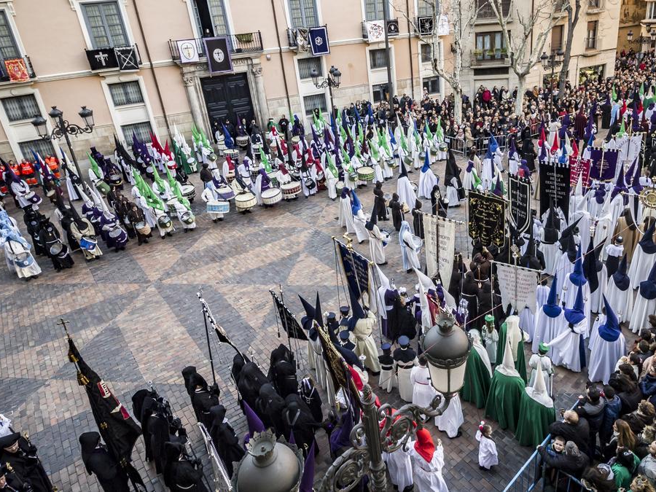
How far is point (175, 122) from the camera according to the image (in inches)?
1030

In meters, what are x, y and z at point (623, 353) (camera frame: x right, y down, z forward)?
(4.65, 1.69, 7.47)

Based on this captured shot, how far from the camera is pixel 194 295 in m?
12.4

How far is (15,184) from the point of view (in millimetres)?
19591

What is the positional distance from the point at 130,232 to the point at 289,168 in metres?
6.00

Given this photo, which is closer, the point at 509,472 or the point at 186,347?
the point at 509,472

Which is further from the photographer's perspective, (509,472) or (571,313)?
(571,313)

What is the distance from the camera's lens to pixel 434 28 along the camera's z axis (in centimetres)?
2207

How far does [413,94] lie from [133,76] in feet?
55.6

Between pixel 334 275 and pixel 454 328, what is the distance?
8933 millimetres

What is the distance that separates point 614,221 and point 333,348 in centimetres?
875

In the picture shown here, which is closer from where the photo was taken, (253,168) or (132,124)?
(253,168)

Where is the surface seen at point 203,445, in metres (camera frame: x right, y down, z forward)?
(-1.93, 3.12, 7.86)

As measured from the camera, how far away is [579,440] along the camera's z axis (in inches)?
217

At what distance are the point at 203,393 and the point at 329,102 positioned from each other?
24713 mm

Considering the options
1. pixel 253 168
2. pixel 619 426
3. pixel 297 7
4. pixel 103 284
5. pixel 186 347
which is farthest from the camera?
pixel 297 7

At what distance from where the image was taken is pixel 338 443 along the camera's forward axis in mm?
6993

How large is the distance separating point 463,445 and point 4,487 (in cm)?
584

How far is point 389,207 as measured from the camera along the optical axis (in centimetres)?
1469

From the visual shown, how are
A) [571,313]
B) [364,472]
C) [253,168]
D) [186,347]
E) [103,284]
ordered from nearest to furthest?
[364,472] → [571,313] → [186,347] → [103,284] → [253,168]

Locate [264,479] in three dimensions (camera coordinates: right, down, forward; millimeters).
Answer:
(-317, 1189, 2532)

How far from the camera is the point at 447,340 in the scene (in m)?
3.26

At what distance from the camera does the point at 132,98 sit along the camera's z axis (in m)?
25.1
